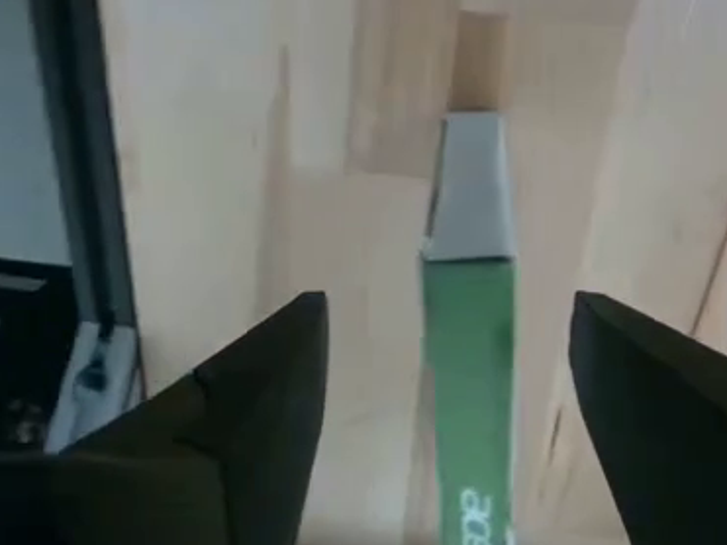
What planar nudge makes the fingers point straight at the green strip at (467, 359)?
Right: 0.002 meters / down: 0.007 meters

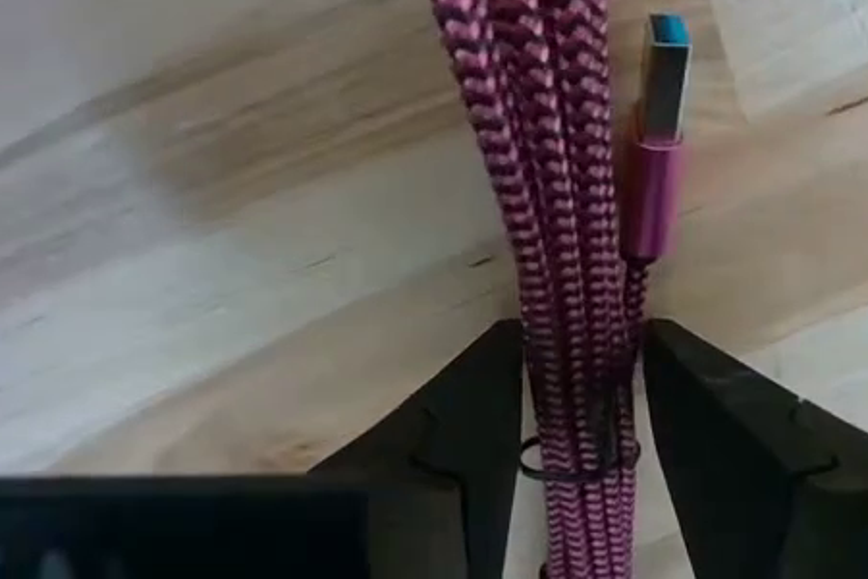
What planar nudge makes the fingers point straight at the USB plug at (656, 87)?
Right: 0.008 meters / up: 0.045 meters

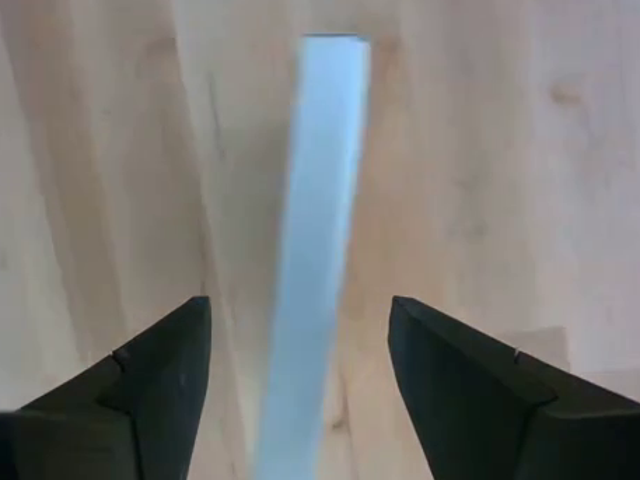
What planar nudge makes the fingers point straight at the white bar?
Right: 0.001 meters / up: 0.023 meters

